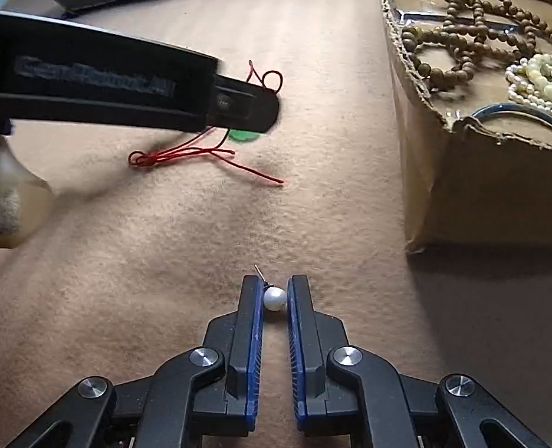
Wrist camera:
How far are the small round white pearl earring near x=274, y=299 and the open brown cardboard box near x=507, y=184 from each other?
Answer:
79 millimeters.
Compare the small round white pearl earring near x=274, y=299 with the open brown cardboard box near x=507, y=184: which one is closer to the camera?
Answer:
The open brown cardboard box.
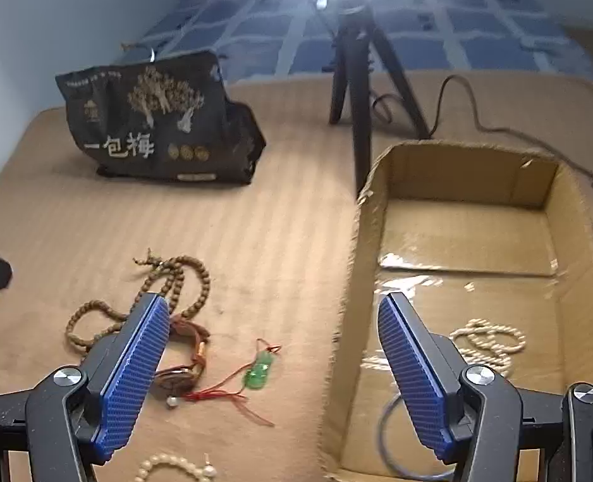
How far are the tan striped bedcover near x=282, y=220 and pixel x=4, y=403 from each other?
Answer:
314 millimeters.
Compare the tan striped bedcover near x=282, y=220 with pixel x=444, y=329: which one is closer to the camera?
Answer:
Pixel x=444, y=329.
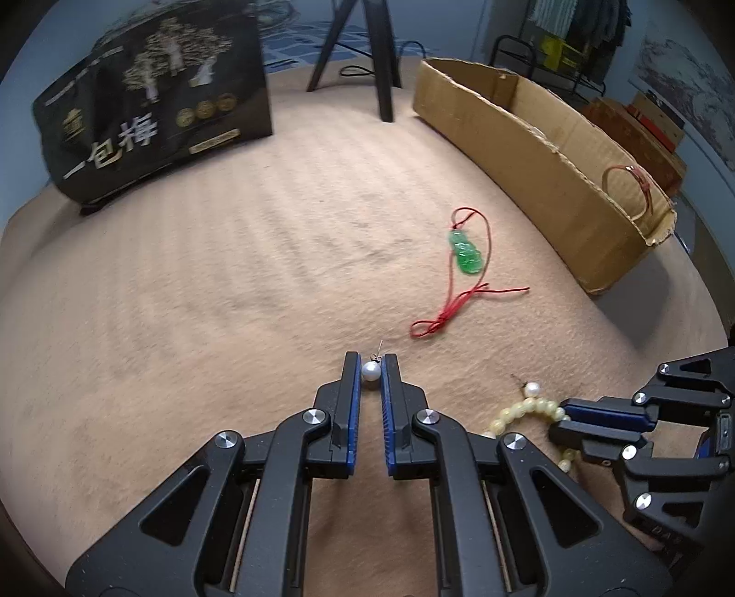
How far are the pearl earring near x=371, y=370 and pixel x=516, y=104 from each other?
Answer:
373 millimeters.
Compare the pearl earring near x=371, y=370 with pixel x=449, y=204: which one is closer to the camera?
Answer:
The pearl earring near x=371, y=370.
